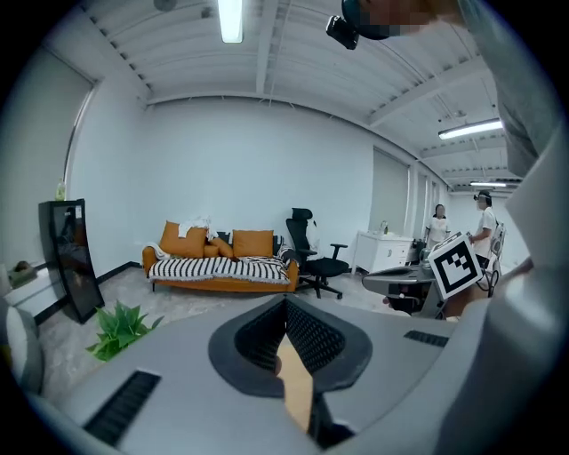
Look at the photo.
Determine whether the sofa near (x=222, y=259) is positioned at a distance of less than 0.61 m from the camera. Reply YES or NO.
NO
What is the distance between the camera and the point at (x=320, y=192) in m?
1.99 m
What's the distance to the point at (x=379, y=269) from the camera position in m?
1.87 m
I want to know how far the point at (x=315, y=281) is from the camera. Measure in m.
1.66 m
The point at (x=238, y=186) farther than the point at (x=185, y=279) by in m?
0.62 m
